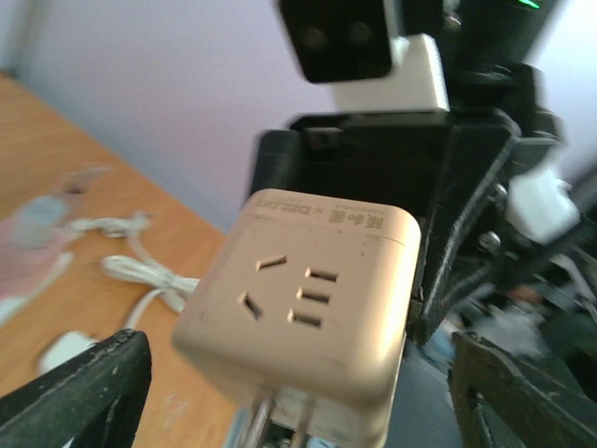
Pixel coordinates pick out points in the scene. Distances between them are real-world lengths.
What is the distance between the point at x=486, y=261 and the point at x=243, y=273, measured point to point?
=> 10.7 cm
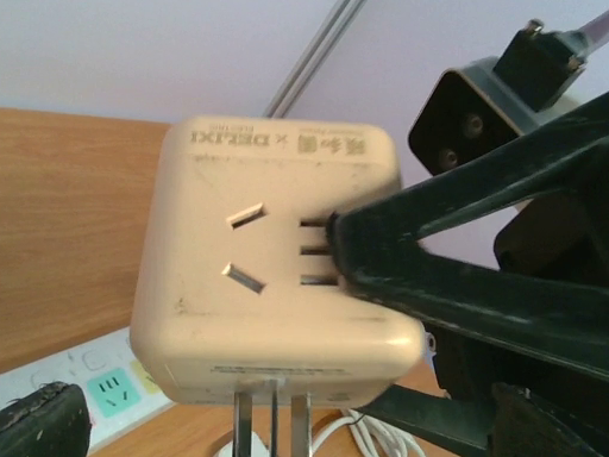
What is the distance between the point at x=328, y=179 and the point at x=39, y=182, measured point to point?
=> 49.8 cm
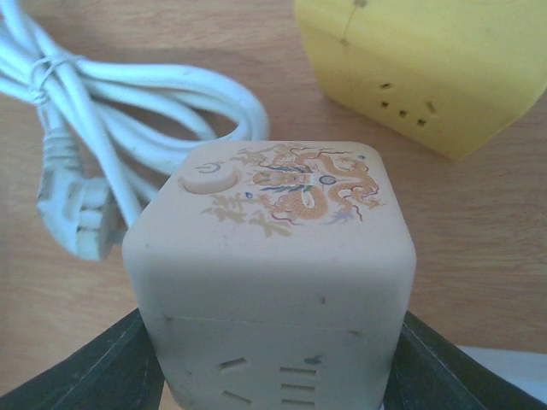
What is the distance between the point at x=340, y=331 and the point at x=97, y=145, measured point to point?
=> 11.6 cm
